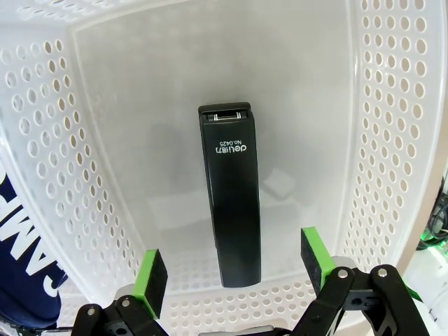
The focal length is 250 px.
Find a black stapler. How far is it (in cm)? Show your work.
Location: (231, 204)
Edge pixels: (208, 198), (258, 192)
Size in the image = √((258 - 208)² + (198 - 192)²) = 50 px
True size ≈ 2.8 cm
Depth = focal length · true size / size in the image = 250 · 2.8 / 50 = 14.0 cm
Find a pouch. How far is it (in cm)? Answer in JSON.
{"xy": [21, 259], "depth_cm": 14.3}
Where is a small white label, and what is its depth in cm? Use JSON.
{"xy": [281, 183], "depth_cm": 19.0}
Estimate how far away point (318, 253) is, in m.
0.11
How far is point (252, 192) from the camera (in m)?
0.14
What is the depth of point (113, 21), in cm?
12.4
